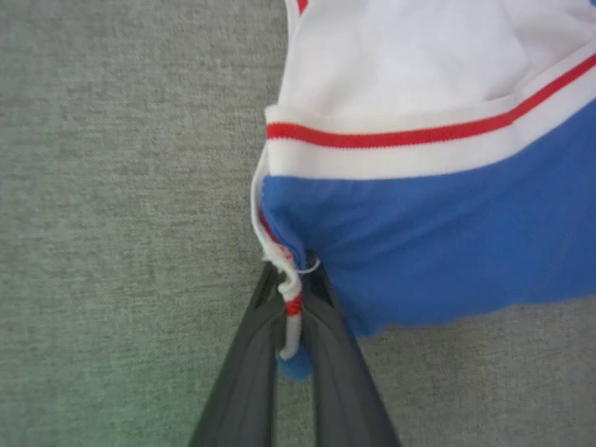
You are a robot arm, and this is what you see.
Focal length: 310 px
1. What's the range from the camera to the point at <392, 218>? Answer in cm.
Estimated at 9.3 centimetres.
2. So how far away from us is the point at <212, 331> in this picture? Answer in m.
About 0.091 metres from the camera.
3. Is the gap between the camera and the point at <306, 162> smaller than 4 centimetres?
No.
